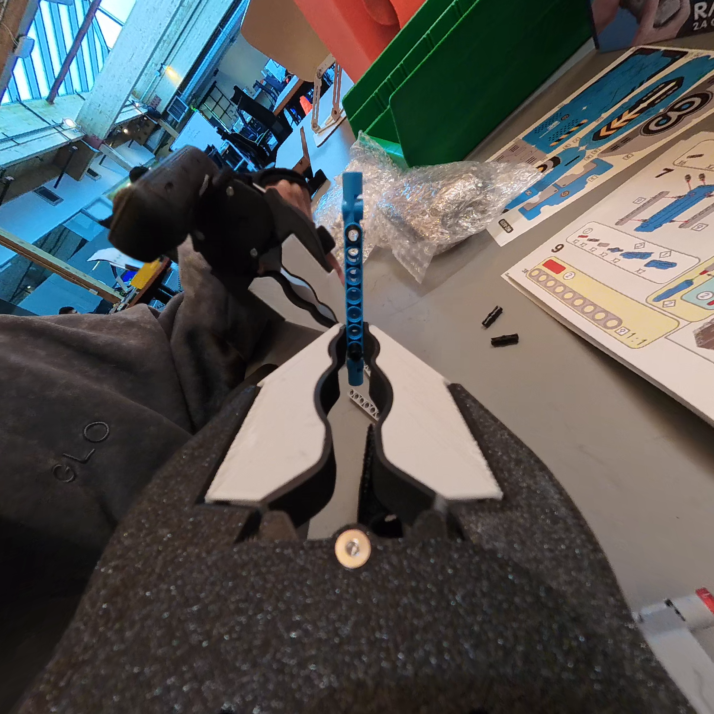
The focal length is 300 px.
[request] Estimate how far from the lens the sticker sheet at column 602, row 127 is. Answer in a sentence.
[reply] From the viewpoint of this photo, the sticker sheet at column 602, row 127 is 23.2cm away.
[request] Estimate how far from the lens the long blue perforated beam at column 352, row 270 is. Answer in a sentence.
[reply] From the viewpoint of this photo, the long blue perforated beam at column 352, row 270 is 12.1cm away.
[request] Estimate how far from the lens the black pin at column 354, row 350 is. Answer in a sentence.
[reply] From the viewpoint of this photo, the black pin at column 354, row 350 is 13.7cm away.
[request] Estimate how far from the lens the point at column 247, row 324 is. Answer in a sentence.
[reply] From the viewpoint of this photo, the point at column 247, row 324 is 39.9cm away.
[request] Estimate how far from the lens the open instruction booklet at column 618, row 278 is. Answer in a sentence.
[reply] From the viewpoint of this photo, the open instruction booklet at column 618, row 278 is 16.6cm away.
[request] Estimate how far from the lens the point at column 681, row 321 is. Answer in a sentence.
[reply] From the viewpoint of this photo, the point at column 681, row 321 is 13.3cm away.
